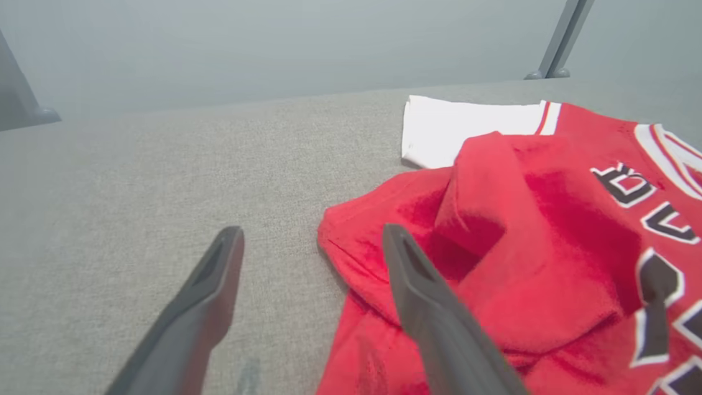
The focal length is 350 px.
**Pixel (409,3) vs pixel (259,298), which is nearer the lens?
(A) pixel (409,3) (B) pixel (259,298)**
(B) pixel (259,298)

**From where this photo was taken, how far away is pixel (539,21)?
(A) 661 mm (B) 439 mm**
(A) 661 mm

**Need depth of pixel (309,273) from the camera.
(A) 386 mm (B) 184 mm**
(B) 184 mm

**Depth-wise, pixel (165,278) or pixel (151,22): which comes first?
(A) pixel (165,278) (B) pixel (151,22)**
(A) pixel (165,278)

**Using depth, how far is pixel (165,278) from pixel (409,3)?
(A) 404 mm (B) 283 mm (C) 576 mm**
(C) 576 mm

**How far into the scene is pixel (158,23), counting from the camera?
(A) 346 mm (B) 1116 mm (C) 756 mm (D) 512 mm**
(D) 512 mm

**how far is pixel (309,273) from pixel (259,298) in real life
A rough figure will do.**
29 mm.

